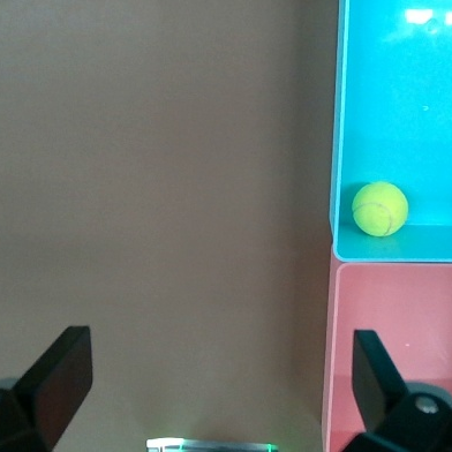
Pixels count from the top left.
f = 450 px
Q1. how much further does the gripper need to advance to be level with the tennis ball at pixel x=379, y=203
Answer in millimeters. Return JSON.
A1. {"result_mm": 355}

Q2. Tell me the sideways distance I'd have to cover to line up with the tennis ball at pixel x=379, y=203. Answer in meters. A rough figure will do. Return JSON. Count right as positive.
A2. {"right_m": 0.16}

